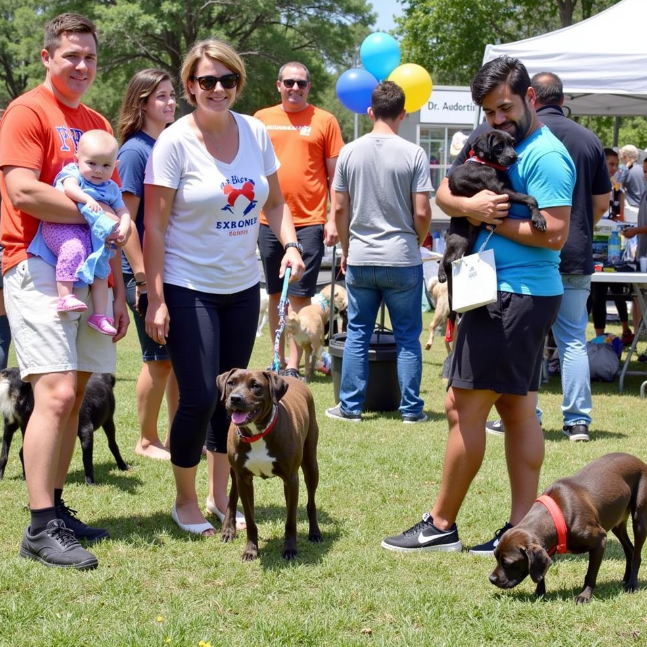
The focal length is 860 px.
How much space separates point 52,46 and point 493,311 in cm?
224

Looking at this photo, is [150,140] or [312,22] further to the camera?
[312,22]

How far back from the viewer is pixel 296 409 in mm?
4114

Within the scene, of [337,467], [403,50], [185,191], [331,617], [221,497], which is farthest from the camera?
[403,50]

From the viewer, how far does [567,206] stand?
364 centimetres

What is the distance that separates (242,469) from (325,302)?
5.38 metres

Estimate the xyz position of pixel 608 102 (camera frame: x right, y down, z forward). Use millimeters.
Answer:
(4128, -3194, 12398)

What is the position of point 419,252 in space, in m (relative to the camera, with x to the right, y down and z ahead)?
(0.75, -0.56, 6.75)

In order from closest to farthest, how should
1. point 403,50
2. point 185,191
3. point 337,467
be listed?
1. point 185,191
2. point 337,467
3. point 403,50

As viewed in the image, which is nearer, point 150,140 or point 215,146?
point 215,146

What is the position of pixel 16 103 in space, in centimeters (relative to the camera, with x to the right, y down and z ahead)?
(-132, -94, 368)

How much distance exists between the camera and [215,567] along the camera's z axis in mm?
3814

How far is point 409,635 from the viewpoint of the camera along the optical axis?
3114 millimetres

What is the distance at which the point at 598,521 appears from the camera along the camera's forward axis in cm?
346

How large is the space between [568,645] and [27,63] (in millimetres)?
46012

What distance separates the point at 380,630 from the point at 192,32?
1282 inches

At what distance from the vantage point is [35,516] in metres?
3.78

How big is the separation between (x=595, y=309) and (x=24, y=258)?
7.20 metres

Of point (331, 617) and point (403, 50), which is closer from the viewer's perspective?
point (331, 617)

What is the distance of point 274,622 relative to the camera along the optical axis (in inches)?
126

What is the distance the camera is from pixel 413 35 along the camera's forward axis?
31659 millimetres

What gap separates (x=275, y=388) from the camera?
3754 millimetres

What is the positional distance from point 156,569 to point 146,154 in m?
2.45
